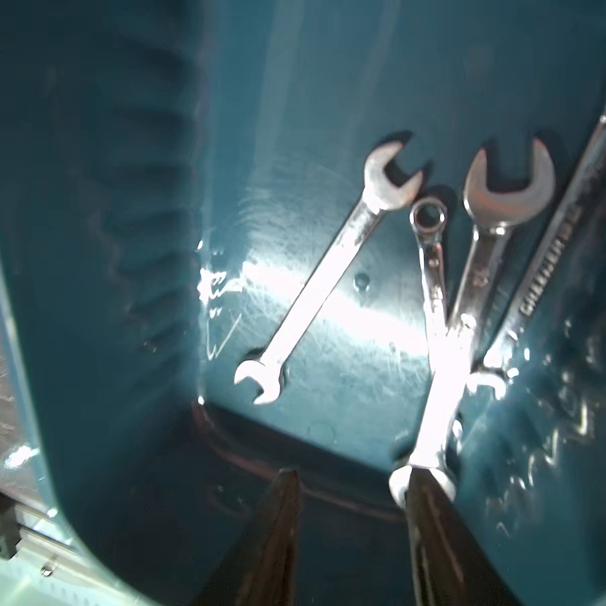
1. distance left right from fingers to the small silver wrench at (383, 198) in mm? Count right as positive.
11
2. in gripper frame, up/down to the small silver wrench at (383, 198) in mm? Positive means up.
64
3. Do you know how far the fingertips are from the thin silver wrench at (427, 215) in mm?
85
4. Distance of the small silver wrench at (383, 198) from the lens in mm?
117
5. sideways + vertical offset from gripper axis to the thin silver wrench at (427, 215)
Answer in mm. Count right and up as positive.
(26, 59)
